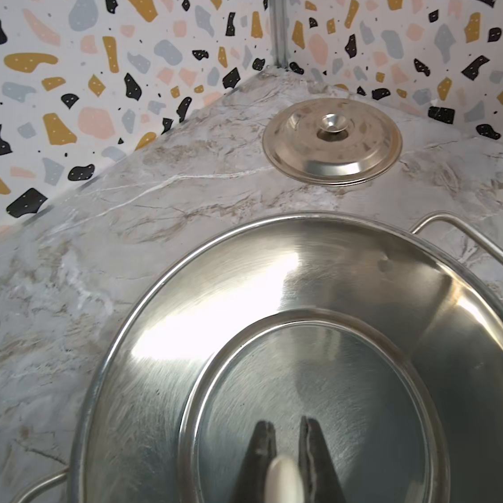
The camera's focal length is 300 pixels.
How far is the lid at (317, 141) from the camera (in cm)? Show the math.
Real size ≈ 25.9 cm
Edges: (262, 141), (401, 141)
Size in pixels = 401 − 262 = 139 px
Depth = focal length × real size ÷ size in pixels = 300 × 25.9 ÷ 139 = 55.9 cm
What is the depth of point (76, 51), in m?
0.464
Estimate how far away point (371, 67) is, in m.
0.670
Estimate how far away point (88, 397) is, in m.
0.169
